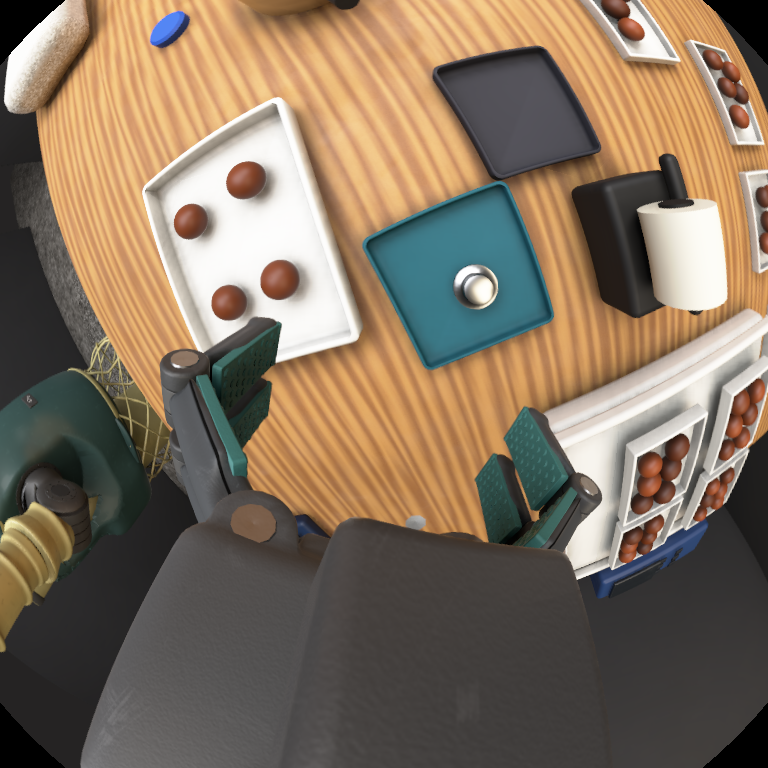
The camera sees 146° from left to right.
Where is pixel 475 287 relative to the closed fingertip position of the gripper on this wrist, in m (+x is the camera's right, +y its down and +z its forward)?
(0.087, -0.107, 0.141)

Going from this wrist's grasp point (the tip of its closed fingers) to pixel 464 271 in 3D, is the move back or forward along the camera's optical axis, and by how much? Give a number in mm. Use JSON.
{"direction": "forward", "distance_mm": 149}

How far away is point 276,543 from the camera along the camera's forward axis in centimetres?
4.3

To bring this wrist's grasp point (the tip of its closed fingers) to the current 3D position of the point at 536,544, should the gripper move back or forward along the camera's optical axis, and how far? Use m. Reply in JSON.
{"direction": "back", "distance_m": 0.073}

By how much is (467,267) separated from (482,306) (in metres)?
0.04

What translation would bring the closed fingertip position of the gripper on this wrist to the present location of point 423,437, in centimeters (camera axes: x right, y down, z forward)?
(5.0, 6.0, 26.6)

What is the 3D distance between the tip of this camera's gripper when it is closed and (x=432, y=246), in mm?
215

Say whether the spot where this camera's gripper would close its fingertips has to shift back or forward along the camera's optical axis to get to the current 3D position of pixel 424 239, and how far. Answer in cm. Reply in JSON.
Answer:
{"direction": "forward", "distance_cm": 14.3}

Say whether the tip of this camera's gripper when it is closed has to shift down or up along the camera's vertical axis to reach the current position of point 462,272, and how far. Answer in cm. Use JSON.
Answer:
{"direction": "up", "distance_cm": 12.6}

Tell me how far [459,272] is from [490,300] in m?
0.04

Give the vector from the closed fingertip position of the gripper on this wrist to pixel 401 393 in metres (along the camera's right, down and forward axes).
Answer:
(0.018, -0.001, 0.236)

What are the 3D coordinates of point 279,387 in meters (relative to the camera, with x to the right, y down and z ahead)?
(-0.139, 0.005, 0.385)

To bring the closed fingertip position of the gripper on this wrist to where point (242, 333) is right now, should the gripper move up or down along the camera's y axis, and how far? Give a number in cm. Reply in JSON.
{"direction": "up", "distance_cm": 3.1}

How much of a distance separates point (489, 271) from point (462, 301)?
4.3 centimetres

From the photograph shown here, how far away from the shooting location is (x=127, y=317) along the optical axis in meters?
0.35

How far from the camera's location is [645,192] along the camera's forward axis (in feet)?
0.52

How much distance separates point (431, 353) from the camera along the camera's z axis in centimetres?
33.8

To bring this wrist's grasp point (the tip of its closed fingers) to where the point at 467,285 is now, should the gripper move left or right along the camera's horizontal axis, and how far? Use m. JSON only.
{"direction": "right", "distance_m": 0.079}

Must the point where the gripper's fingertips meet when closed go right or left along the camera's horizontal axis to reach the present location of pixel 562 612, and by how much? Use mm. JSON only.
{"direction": "right", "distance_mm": 16}

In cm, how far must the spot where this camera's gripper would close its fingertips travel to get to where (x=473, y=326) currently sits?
21.9
